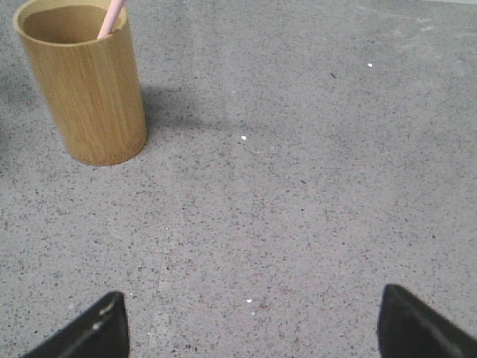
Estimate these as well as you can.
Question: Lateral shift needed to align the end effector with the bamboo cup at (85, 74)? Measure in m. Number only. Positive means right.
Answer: -0.13

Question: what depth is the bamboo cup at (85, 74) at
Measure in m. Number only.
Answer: 0.33

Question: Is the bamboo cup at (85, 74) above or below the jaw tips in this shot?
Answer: above

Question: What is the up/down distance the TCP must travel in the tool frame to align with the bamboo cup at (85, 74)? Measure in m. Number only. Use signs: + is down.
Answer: -0.04

